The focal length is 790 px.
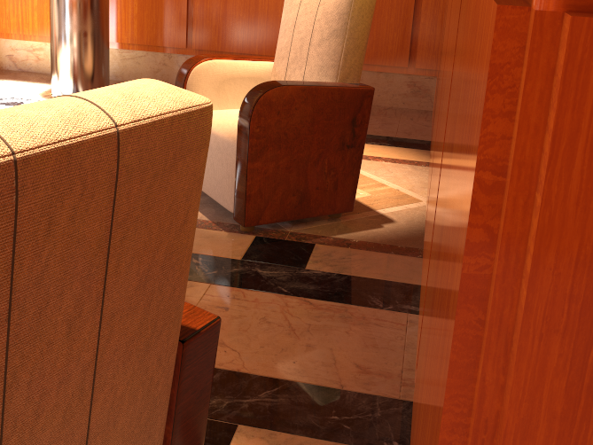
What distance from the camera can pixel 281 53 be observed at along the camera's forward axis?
347 centimetres

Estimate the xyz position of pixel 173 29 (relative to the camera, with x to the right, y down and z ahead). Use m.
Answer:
(-0.89, -1.40, 5.58)

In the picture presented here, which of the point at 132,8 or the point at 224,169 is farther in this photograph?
the point at 132,8

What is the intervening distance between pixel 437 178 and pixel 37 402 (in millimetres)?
847

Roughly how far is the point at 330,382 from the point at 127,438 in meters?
1.10

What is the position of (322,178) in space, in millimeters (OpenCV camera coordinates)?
(103, -178, 3173)

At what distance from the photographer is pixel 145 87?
3.14 ft

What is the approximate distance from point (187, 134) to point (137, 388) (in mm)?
369

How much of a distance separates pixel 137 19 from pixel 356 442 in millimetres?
4386

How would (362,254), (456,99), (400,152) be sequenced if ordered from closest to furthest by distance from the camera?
(456,99) < (362,254) < (400,152)

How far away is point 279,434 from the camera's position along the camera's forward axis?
193 centimetres

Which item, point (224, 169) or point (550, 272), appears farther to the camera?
point (224, 169)

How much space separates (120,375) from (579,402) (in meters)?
0.67

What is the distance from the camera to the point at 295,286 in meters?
2.69

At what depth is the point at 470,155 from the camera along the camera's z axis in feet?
1.93

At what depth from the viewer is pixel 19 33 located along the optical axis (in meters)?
5.80

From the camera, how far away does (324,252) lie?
299 cm

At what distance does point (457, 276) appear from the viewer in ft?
1.90

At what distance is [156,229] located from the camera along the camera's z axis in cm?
98

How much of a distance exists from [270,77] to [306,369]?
1.75 meters

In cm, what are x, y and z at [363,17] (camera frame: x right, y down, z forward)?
(27, -82, 311)

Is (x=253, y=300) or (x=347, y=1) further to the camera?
(x=347, y=1)

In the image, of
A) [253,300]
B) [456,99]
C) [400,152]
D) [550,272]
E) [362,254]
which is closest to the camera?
[550,272]
